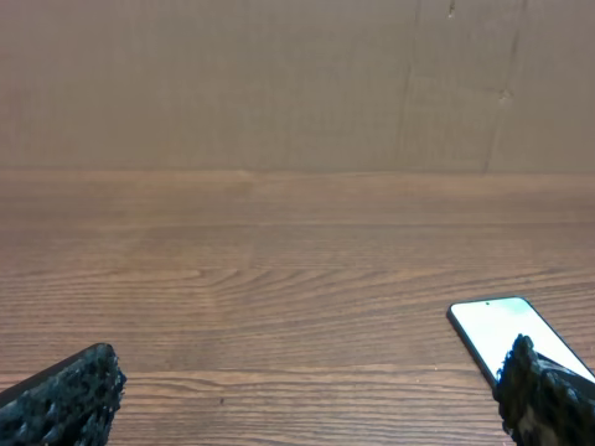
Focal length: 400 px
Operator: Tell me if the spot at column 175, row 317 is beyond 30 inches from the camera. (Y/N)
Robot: N.
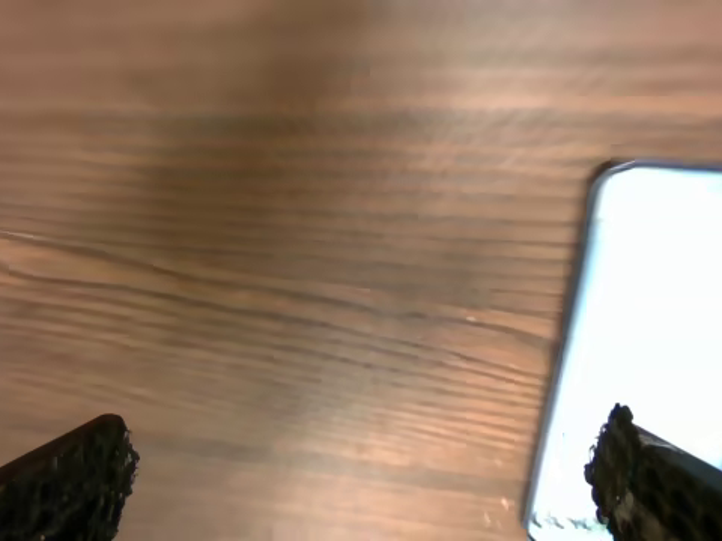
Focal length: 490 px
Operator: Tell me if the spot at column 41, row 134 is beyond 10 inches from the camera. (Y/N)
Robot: N.
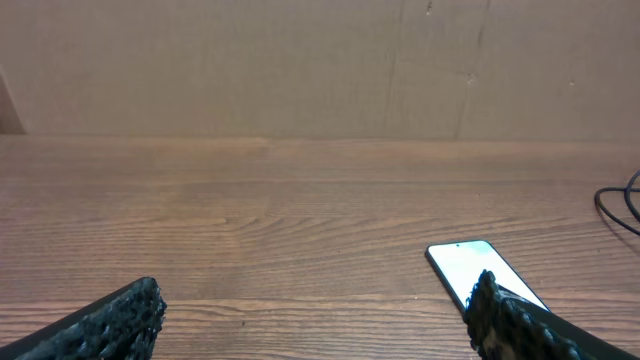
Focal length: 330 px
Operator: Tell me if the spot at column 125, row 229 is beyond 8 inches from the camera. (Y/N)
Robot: Y.
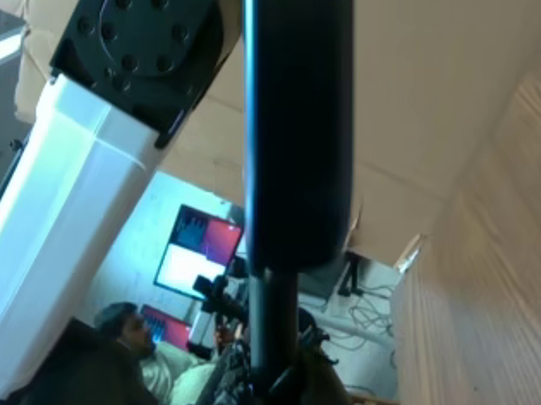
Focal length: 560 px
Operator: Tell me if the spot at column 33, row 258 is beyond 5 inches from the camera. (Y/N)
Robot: Y.
